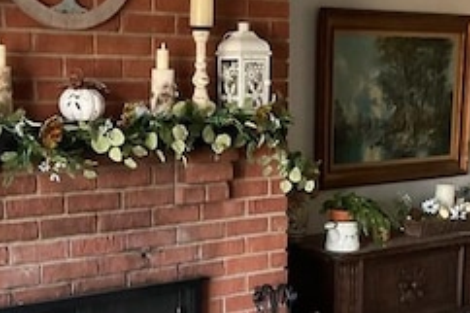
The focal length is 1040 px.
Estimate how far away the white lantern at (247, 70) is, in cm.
332.6
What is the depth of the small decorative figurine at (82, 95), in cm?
291.6
